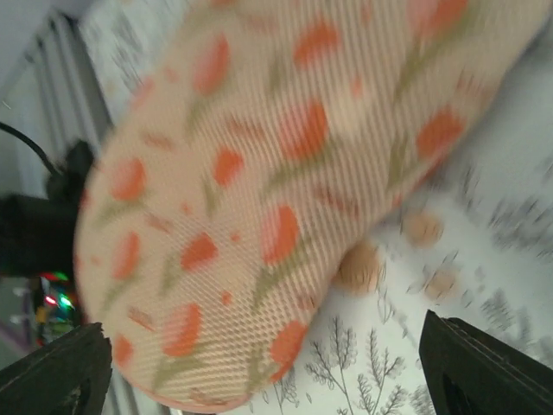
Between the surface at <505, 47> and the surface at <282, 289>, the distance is 12.9 centimeters.
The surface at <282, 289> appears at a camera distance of 16.7 centimeters.
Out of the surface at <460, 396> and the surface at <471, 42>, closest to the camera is the surface at <460, 396>.
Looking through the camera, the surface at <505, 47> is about 13.8 centimeters away.
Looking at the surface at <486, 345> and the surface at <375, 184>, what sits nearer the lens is the surface at <486, 345>.
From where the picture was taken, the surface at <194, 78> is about 19.3 centimeters away.
